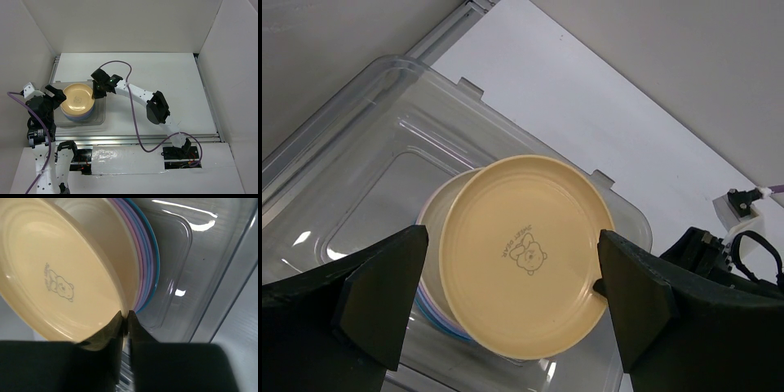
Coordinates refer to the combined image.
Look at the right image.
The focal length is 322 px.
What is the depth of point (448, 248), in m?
0.29
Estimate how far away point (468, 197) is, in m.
0.30
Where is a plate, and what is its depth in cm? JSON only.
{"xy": [531, 204], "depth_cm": 34.0}
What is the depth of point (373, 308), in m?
0.10
